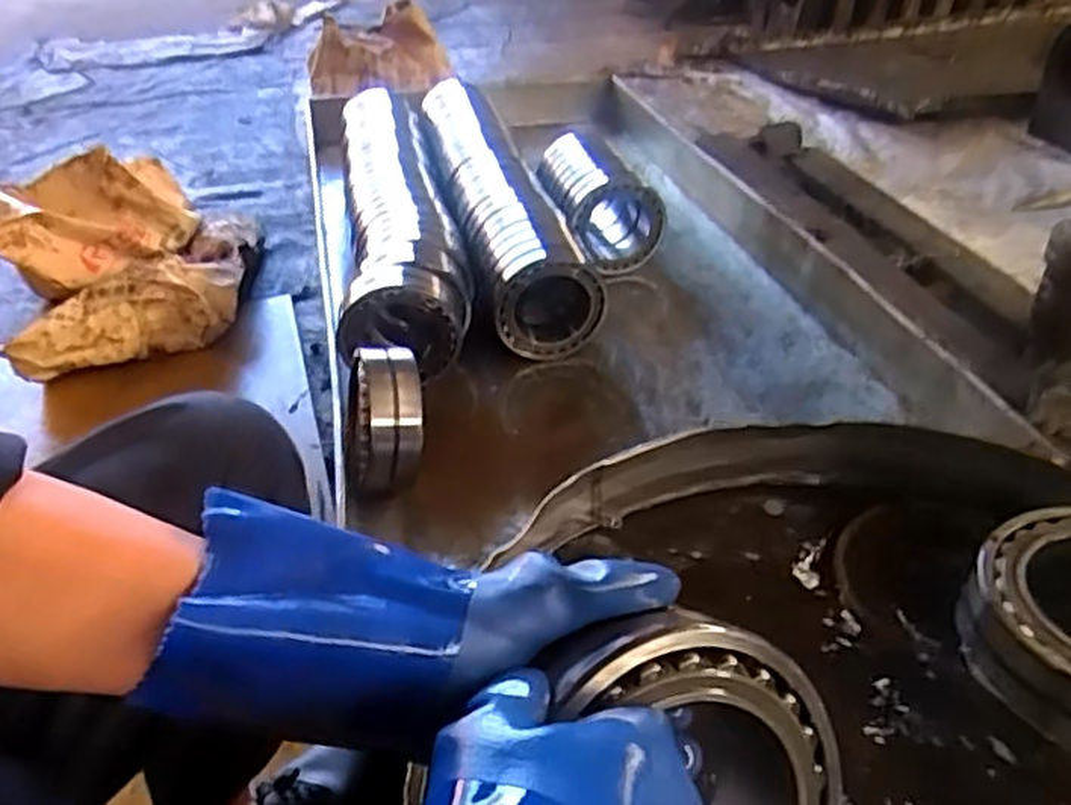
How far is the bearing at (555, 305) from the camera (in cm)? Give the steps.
Edges: (491, 309), (605, 309)
Physical span ≈ 16.0 cm
Span in the image = 605 - 491 = 114 px
Focal length ≈ 850 px
Depth = focal length × physical span / span in the image = 850 × 16.0 / 114 = 119.3 cm
